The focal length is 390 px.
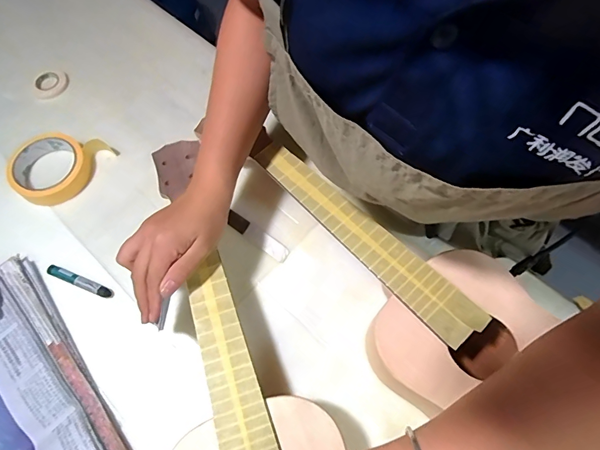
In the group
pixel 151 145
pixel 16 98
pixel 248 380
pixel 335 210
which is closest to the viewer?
pixel 248 380

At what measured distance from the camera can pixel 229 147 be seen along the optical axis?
370 mm

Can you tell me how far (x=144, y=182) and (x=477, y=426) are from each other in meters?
0.440

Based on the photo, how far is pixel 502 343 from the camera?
0.408 meters

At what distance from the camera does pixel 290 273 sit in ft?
1.433

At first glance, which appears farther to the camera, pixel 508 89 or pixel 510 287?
pixel 510 287

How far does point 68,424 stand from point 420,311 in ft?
1.149

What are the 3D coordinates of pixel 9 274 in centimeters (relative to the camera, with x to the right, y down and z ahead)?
(-32.9, 5.7, 41.3)

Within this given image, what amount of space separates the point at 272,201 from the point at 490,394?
0.989 ft

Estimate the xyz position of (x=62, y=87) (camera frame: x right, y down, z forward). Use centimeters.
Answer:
(-34.4, -19.8, 53.2)

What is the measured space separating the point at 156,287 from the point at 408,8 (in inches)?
11.42

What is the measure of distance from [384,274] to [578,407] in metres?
0.174

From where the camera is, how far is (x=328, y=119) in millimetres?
240

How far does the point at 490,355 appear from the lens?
0.407 meters

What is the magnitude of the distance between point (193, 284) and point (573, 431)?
297 millimetres

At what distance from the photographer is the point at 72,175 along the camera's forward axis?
1.507ft

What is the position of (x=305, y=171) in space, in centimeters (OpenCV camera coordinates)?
(0.5, -5.9, 42.7)

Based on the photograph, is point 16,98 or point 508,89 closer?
point 508,89

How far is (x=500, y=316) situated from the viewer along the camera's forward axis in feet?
1.179

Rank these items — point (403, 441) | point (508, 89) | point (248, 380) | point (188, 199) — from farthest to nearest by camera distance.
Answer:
point (188, 199)
point (248, 380)
point (403, 441)
point (508, 89)

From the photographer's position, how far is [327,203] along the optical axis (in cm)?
40.7

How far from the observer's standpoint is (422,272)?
0.372m

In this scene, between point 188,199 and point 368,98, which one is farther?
point 188,199
